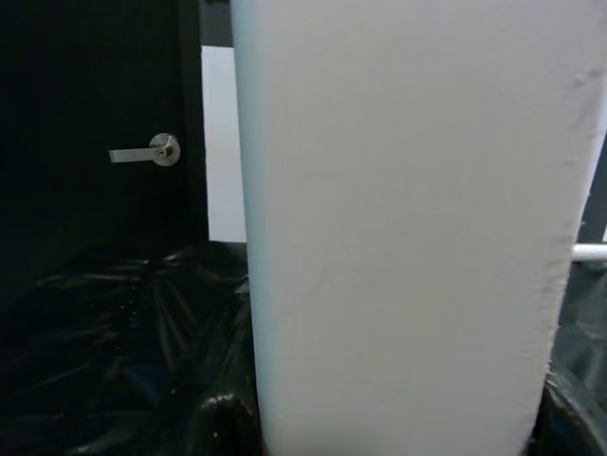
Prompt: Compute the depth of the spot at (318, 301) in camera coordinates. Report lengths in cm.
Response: Looks like 5.7 centimeters.

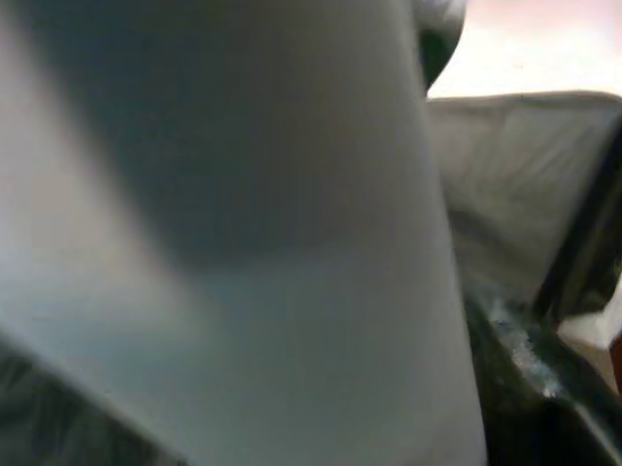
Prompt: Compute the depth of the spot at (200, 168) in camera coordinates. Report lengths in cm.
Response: Looks like 8.1 centimeters.

